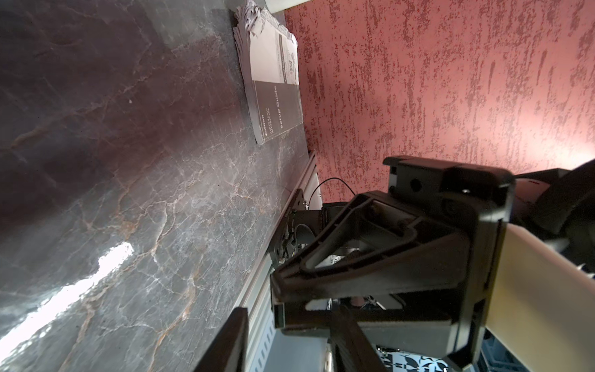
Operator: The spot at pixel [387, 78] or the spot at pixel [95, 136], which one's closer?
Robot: spot at pixel [95, 136]
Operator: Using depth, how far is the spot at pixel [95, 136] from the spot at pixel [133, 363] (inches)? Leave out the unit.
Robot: 5.8
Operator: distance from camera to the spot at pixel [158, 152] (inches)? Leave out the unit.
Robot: 7.2
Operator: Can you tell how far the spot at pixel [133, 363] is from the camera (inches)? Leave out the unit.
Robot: 6.0
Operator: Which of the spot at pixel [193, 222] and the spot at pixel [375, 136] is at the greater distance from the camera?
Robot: spot at pixel [375, 136]
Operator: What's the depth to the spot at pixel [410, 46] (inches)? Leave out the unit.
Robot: 21.5
